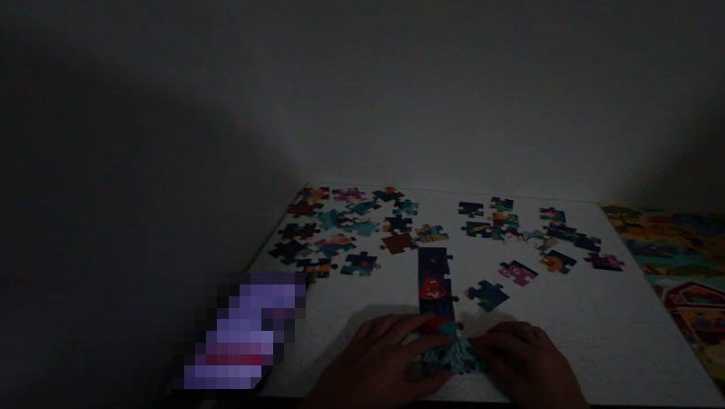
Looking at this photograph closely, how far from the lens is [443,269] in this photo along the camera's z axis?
14.92 inches

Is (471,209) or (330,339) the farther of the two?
(471,209)

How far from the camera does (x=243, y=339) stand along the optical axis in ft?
1.05

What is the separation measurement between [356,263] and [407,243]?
8.8 cm

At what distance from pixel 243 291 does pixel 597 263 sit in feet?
1.62

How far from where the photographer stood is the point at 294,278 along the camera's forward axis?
0.37 meters

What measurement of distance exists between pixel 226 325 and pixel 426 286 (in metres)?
0.23

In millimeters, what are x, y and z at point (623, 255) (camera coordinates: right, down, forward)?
(424, 101, 362)

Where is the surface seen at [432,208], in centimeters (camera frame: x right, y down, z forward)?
(12.8, 0.9, 51.3)

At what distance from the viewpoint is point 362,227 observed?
48.3 centimetres

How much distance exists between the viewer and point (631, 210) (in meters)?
0.47

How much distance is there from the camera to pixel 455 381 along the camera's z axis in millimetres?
236

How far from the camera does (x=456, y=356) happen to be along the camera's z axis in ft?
0.86

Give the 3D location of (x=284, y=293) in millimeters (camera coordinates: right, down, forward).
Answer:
(-92, 143, 358)

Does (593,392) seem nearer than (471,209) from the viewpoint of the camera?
Yes

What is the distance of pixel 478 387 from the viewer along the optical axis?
0.23m

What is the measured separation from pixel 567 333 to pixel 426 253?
23.8 cm

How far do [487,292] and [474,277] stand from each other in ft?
0.12

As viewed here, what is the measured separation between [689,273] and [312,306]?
57.9 cm

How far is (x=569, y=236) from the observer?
0.42 metres
